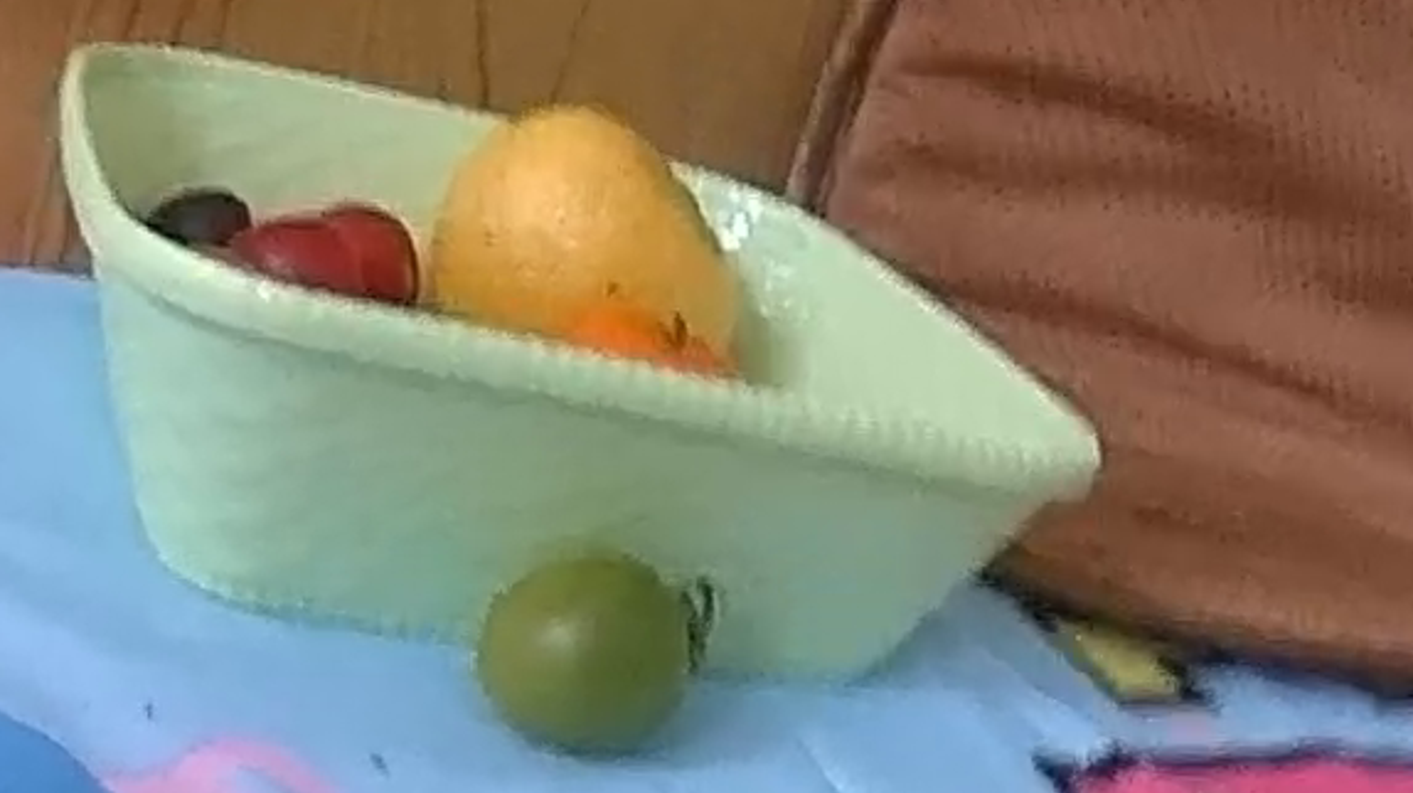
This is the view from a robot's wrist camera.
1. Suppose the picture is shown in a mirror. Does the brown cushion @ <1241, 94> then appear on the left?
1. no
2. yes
2.
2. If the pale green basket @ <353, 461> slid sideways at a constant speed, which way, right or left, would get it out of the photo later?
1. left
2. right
2.
